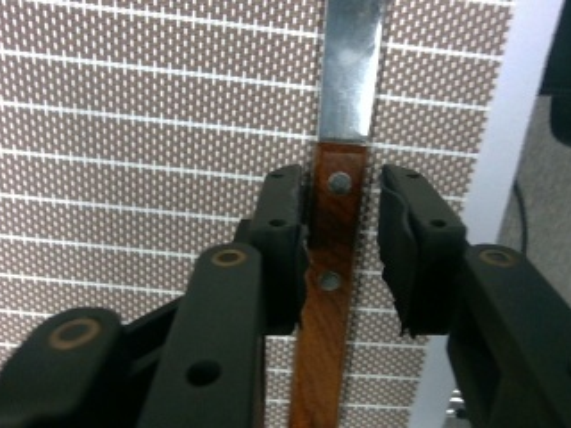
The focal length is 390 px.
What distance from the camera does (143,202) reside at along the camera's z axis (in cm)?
11.5

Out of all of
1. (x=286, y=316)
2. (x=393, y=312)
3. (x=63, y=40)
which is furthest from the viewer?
(x=393, y=312)

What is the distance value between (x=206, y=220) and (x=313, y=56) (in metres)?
0.055

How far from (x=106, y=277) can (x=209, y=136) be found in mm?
56

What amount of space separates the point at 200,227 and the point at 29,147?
5.1cm

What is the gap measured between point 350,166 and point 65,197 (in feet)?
0.269

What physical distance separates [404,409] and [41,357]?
0.392 ft

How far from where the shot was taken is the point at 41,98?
0.107 metres

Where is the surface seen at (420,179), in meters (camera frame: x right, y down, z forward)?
(0.032, -0.008, 0.089)

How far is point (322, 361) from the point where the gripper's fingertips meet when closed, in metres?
0.047

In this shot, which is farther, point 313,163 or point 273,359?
point 273,359

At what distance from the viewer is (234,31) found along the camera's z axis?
98 millimetres

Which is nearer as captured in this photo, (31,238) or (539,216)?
(31,238)

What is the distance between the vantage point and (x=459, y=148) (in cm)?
10.4

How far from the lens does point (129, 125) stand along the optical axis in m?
0.108

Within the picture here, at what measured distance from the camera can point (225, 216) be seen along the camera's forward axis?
115 mm

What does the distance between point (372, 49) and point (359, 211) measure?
0.040m

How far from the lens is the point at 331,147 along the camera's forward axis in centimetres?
10.1

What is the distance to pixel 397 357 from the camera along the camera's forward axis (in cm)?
12.7

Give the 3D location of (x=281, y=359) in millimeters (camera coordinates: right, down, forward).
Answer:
(-1, 47, 126)

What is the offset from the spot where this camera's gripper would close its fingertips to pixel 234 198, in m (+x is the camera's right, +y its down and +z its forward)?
(-0.028, 0.000, 0.006)

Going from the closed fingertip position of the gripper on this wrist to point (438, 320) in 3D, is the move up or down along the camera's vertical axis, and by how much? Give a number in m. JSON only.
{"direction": "down", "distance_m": 0.027}

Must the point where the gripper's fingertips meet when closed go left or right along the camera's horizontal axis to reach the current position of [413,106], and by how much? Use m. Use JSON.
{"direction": "right", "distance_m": 0.021}

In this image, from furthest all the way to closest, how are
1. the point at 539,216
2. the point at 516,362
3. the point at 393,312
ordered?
the point at 539,216 > the point at 393,312 > the point at 516,362

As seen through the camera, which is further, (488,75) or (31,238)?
(31,238)

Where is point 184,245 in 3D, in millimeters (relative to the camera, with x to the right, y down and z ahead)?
(-30, 9, 119)

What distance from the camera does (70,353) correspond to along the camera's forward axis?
5.3cm
